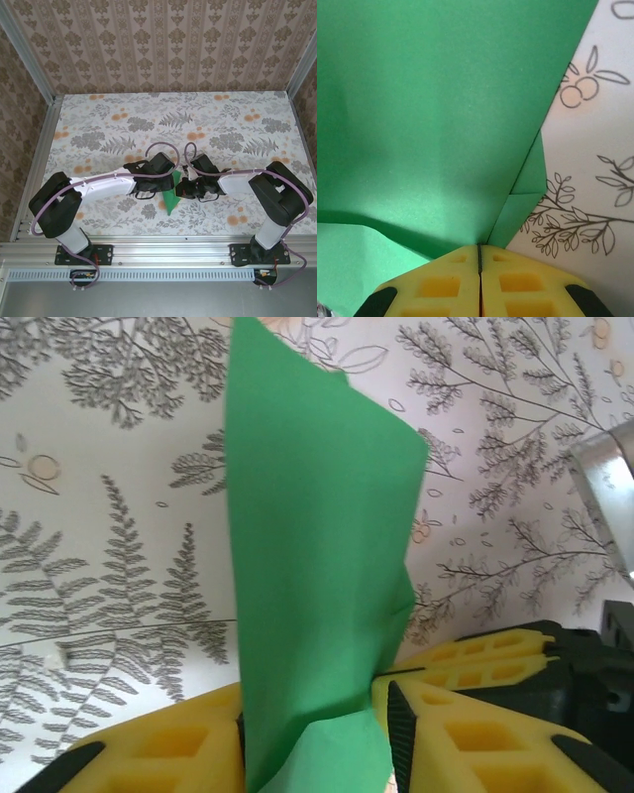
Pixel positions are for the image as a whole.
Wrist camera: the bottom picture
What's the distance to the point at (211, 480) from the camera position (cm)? 12.8 cm
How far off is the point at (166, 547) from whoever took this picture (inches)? 4.9 in
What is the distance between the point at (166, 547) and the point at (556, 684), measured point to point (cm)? 12.0 cm
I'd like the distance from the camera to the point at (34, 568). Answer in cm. 11.4 cm
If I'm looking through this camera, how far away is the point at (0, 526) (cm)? 11.0 cm
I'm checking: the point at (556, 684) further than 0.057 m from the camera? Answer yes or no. Yes
